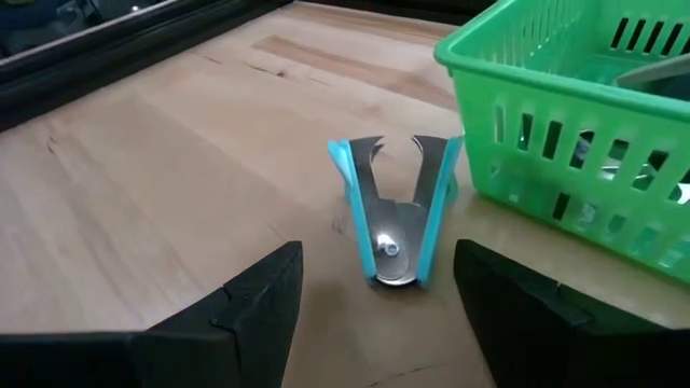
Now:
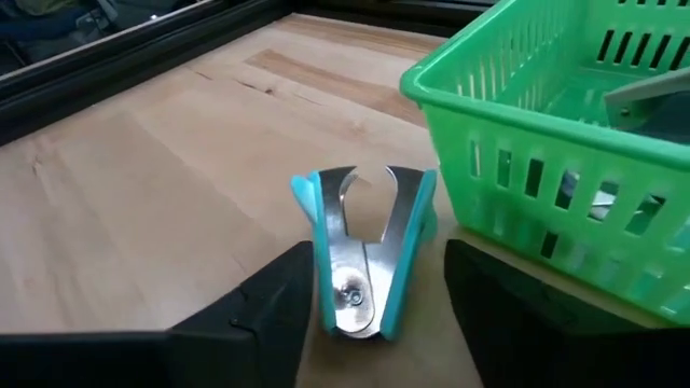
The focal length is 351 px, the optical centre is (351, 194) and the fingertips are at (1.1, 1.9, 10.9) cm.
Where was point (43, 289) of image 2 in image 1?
[84, 259]
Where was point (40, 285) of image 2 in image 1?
[76, 252]
